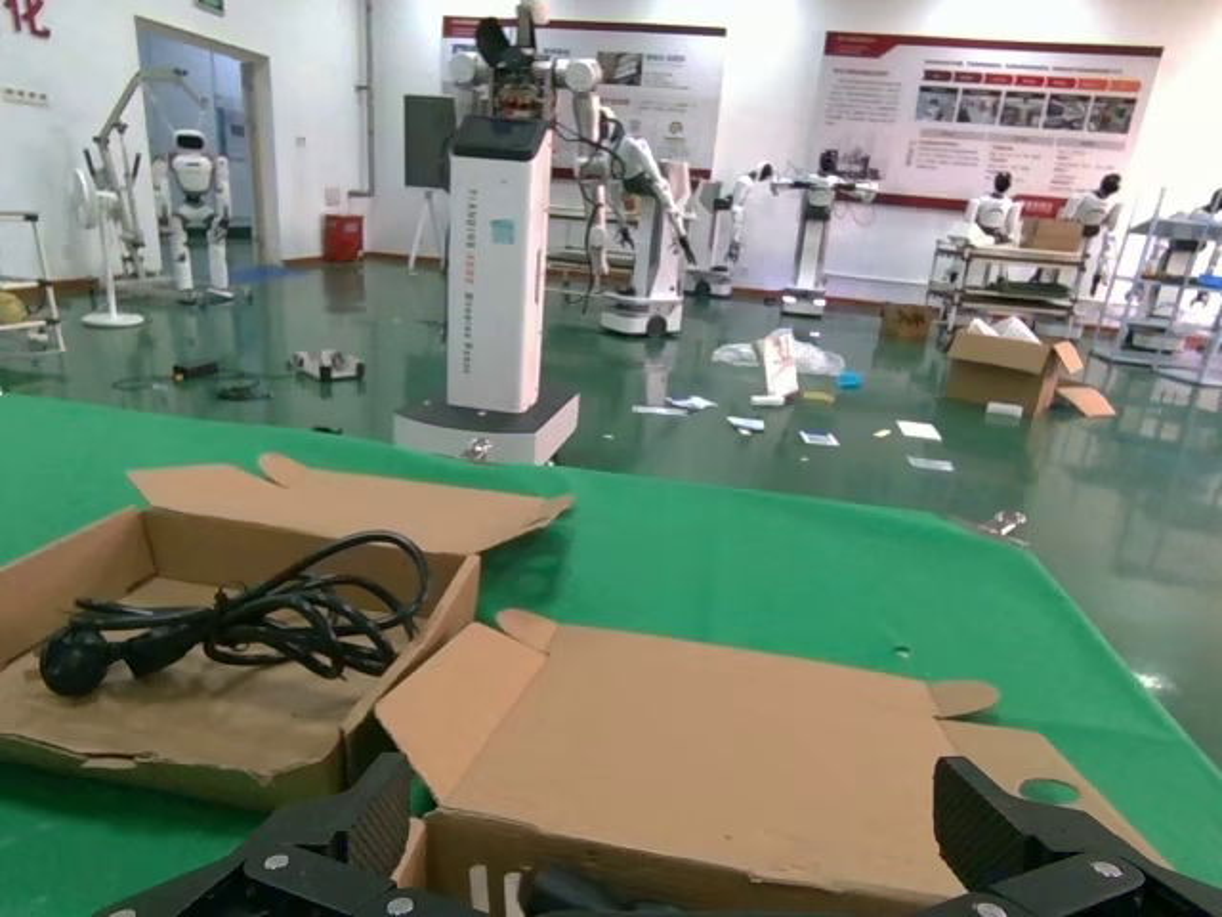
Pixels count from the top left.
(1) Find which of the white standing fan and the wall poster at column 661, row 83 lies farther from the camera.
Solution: the wall poster
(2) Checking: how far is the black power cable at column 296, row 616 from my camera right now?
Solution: 49.7 cm
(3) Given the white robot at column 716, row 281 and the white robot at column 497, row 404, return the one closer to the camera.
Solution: the white robot at column 497, row 404
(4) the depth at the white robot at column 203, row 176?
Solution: 532.9 cm
